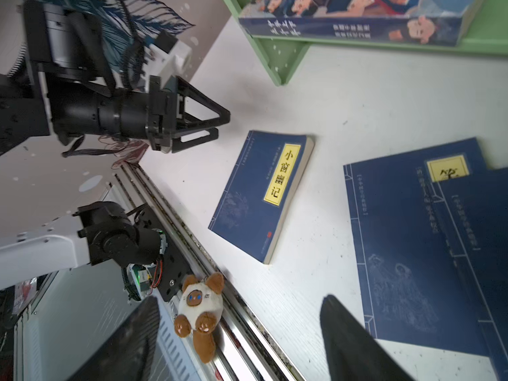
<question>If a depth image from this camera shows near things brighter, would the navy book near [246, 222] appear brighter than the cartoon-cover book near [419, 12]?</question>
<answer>no</answer>
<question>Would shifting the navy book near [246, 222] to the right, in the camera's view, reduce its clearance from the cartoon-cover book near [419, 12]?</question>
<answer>yes</answer>
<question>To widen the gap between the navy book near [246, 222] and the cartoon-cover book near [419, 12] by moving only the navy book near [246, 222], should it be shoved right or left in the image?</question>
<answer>left</answer>
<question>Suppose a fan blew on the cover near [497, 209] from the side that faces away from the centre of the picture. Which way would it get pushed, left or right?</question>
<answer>left</answer>
